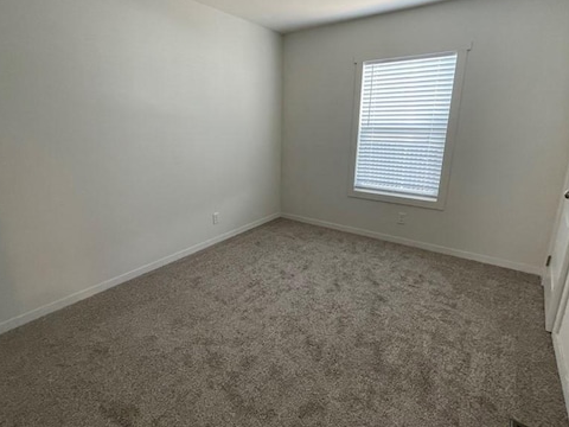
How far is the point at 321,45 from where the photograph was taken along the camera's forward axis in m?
3.52

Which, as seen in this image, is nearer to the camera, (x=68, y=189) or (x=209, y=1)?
(x=68, y=189)

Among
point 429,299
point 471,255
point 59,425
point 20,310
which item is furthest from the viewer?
point 471,255

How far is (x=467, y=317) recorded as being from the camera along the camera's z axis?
2.31 meters

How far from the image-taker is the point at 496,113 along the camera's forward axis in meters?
2.80

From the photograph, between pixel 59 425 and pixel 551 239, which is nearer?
pixel 59 425

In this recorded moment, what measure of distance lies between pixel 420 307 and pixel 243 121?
2.56 m

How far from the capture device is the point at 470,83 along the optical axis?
2856 mm

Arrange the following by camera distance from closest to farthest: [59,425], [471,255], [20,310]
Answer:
[59,425] → [20,310] → [471,255]

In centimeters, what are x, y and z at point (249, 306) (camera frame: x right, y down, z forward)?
(-28, 70, 234)

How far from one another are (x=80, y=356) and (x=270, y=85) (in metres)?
3.34

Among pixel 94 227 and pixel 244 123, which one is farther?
pixel 244 123

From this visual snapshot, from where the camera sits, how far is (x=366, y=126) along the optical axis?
3.53 m

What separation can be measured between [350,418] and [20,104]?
2.57m

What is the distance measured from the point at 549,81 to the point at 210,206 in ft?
10.5

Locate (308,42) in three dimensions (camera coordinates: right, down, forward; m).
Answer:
(0.28, -2.09, 3.60)

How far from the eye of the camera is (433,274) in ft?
9.55

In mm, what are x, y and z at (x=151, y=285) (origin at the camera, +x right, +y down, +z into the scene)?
(-1159, 608, 2573)

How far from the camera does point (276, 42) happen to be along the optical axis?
3.70m

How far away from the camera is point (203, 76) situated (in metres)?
2.86

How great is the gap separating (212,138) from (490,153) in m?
2.66

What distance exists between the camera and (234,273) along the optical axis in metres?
2.82

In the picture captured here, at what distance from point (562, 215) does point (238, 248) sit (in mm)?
2827
